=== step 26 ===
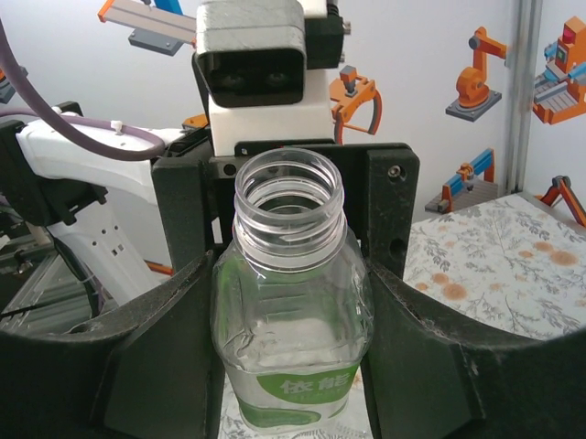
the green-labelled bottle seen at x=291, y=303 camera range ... 11.2cm
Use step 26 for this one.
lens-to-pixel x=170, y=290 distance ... 10.2cm
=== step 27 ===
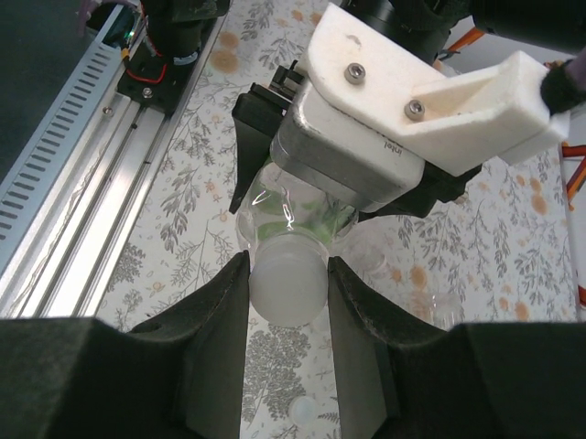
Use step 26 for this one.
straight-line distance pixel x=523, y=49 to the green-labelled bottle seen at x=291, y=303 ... 83.4cm
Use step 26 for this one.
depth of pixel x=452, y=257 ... 70.0cm
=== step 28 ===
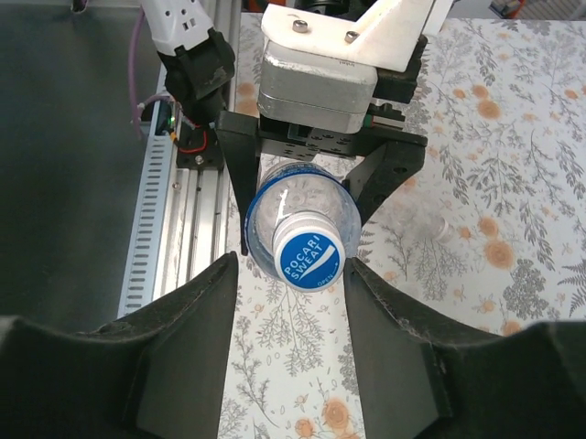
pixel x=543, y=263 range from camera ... 49.8cm
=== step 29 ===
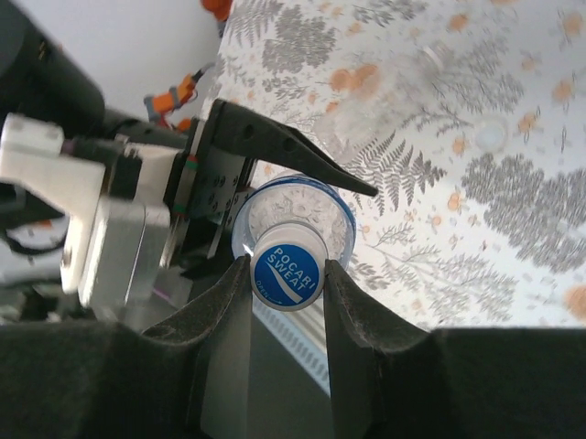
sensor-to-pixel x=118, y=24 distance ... 62.5cm
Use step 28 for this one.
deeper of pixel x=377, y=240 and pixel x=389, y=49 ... pixel x=377, y=240
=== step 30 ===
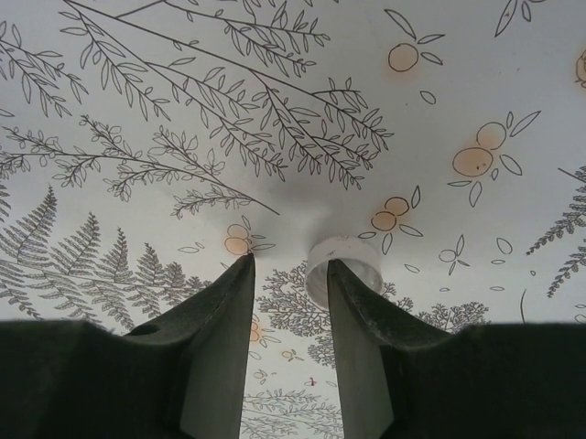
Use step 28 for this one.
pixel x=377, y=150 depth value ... 20.2cm
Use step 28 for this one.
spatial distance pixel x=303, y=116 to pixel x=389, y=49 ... 3.8cm
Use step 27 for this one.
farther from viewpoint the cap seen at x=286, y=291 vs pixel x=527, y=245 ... pixel x=527, y=245
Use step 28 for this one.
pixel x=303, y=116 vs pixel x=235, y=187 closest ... pixel x=303, y=116
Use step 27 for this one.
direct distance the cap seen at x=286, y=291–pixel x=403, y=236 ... 41.8cm
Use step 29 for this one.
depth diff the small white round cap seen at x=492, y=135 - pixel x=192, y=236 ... 15.7cm
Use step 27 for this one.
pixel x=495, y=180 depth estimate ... 64.3cm
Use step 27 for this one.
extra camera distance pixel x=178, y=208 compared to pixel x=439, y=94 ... 31.5cm
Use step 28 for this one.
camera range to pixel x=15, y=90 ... 58.2cm
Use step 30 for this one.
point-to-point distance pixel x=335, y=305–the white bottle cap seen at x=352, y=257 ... 3.2cm
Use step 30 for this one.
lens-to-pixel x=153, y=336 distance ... 6.8cm
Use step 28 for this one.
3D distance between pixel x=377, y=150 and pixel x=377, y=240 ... 31.6cm
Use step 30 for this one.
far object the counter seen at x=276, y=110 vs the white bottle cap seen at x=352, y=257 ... the white bottle cap
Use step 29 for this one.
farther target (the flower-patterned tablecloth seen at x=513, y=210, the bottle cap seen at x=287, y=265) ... the flower-patterned tablecloth
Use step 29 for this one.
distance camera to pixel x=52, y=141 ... 11.2cm
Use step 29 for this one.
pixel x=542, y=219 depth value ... 32.0cm
